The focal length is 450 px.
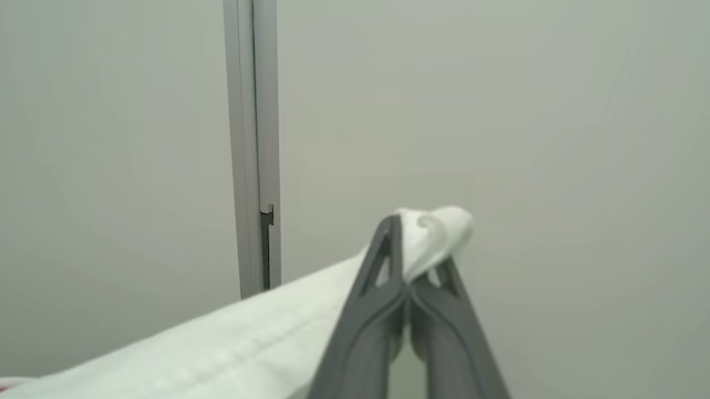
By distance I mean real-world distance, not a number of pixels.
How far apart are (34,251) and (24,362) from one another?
212 mm

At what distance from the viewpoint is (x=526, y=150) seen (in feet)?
2.160

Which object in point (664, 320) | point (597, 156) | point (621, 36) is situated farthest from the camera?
point (664, 320)

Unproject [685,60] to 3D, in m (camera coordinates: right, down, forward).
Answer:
(0.500, -0.214, 0.607)

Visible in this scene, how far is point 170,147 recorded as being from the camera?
0.680m

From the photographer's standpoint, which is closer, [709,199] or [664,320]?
[709,199]

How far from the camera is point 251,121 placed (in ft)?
2.187

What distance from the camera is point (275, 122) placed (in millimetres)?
663

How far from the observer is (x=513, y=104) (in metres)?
0.639

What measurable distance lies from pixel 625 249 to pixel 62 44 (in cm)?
90.5

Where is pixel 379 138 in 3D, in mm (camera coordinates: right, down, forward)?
(38, -91, 663)

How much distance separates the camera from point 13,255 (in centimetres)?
73.7

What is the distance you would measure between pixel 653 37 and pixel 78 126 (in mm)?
845

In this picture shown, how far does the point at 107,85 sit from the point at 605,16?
712mm

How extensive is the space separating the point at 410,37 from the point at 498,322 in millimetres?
491

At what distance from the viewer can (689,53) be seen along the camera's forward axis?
1.979 feet

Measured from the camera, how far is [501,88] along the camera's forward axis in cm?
63.2

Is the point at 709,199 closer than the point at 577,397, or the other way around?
the point at 709,199

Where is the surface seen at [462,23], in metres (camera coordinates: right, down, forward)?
(0.151, -0.248, 0.610)

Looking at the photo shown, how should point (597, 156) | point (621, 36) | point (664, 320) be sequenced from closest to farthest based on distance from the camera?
point (621, 36) < point (597, 156) < point (664, 320)

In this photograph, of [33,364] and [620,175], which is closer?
[620,175]

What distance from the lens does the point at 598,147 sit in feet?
2.136

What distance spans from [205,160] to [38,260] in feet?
1.026
